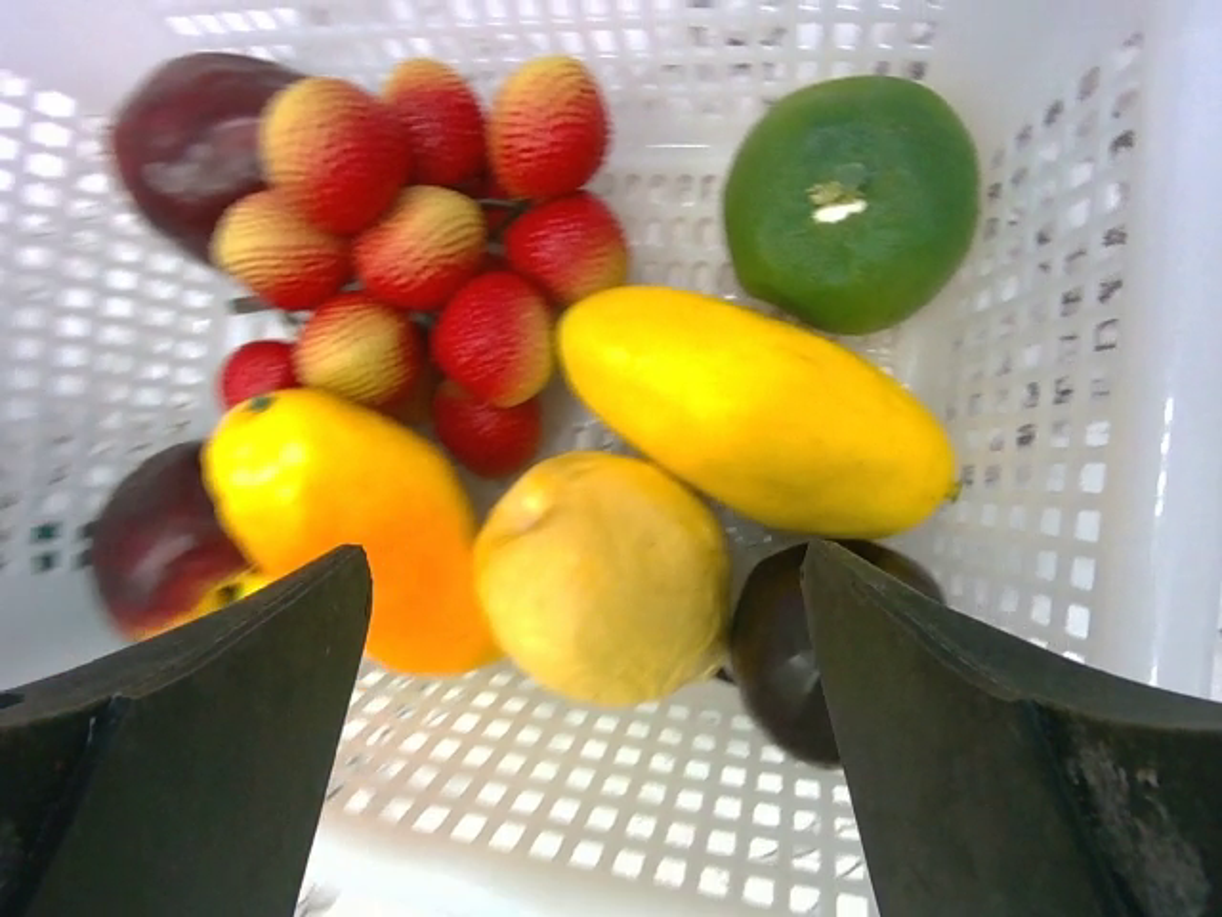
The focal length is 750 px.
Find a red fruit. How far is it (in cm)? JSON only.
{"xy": [493, 440], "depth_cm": 24.3}
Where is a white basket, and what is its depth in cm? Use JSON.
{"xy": [485, 797], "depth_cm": 20.2}
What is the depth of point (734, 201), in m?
0.218
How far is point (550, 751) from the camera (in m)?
0.219
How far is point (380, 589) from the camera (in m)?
0.213
